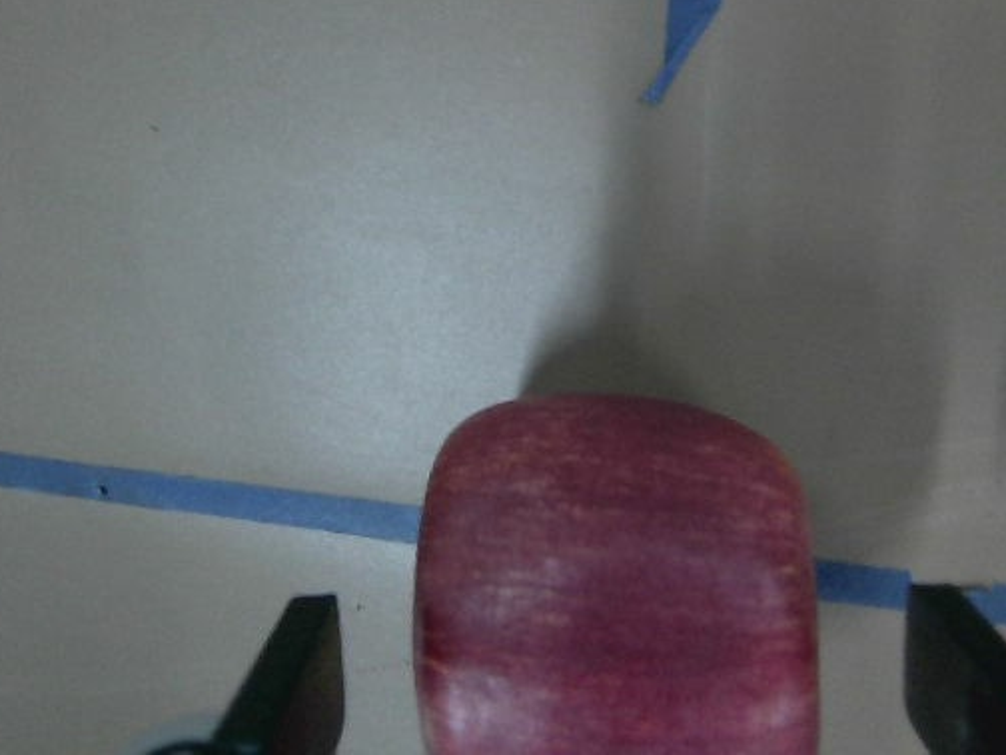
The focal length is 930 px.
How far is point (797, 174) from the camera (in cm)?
17.8
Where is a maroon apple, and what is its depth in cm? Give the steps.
Position in the image: (617, 584)
Opposite edges: (418, 575), (811, 575)
Span in the image = 811 − 418 = 393 px
Actual span ≈ 6.0 cm
Distance from the camera = focal length × actual span ÷ span in the image = 930 × 6.0 ÷ 393 = 14.2 cm
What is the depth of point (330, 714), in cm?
13.8
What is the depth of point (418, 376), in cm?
20.6
